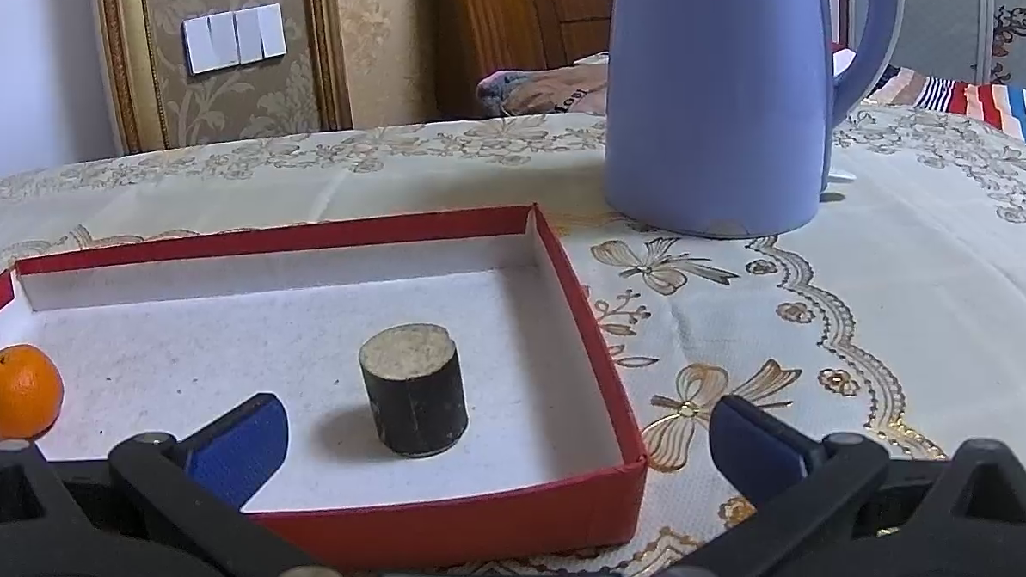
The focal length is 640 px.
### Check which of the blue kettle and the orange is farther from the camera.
The blue kettle.

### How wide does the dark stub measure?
1.3 inches.

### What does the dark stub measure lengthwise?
1.8 inches.

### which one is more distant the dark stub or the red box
The dark stub.

